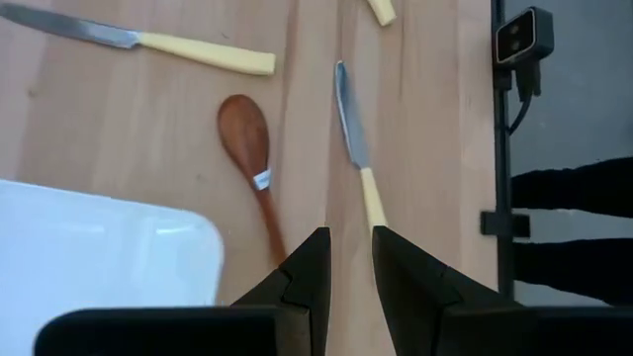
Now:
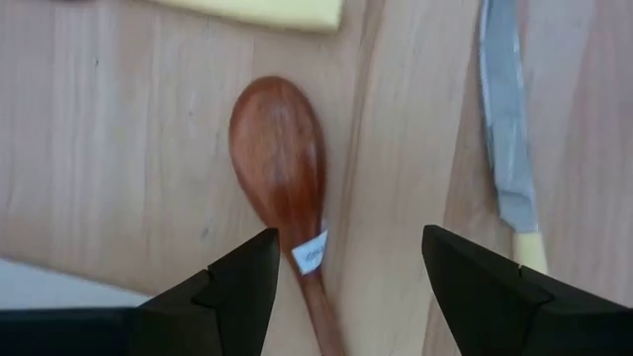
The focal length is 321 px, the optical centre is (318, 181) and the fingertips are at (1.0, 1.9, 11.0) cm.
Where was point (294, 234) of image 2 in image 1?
[254, 169]
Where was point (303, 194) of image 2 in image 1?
[258, 148]
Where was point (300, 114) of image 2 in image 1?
[255, 111]
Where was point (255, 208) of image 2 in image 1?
[231, 157]
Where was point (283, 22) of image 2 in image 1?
[245, 69]
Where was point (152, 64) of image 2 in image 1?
[171, 86]
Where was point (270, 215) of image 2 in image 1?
[241, 160]
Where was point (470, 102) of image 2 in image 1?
[334, 107]
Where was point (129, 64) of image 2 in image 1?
[157, 85]
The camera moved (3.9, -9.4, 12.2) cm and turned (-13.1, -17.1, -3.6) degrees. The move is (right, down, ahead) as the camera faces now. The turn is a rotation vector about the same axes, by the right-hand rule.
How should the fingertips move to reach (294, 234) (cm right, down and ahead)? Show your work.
Match in image 1: (254, 169)
Lens distortion: small
With the camera's turn undone = (254, 169) rotated by (13.1, 17.1, 3.6) degrees = (354, 93)
Disparity in y = 93 - 234 = -141 px
Pixels from centre = 93 - 181 = -88 px
Depth = (focal length × move down - pixels from centre × move ahead) / disparity = (321 × (-9.4) - (-88) × 12.2) / (-141) = (-3017.4 - (-1073.6)) / (-141) = -1943.8 / (-141) = 13.8 cm
Right of the camera = (x - centre x) × depth / focal length = (294 - 318) × 13.8 / 321 = -1.0 cm
Down from the camera = (y - centre y) × depth / focal length = (234 - 181) × 13.8 / 321 = 2.3 cm
Offset = (right, down, depth) - fingertips = (-1.0, 2.3, 13.8) - (1.0, 1.9, 11.0) = (-2.0, 0.4, 2.8) cm
Between the fingers? no
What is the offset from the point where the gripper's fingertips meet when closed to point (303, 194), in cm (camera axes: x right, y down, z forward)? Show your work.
Match in image 1: (258, 148)
Lens distortion: small
With the camera's turn undone = (258, 148) rotated by (13.1, 17.1, 3.6) degrees = (359, 70)
Disparity in y = 70 - 194 = -124 px
Pixels from centre = 70 - 181 = -111 px
Depth = (focal length × move down - pixels from centre × move ahead) / disparity = (321 × (-9.4) - (-111) × 12.2) / (-124) = (-3017.4 - (-1354.2)) / (-124) = -1663.2 / (-124) = 13.4 cm
Right of the camera = (x - centre x) × depth / focal length = (303 - 318) × 13.4 / 321 = -0.6 cm
Down from the camera = (y - centre y) × depth / focal length = (194 - 181) × 13.4 / 321 = 0.5 cm
Offset = (right, down, depth) - fingertips = (-0.6, 0.5, 13.4) - (1.0, 1.9, 11.0) = (-1.6, -1.4, 2.4) cm
Between the fingers? no
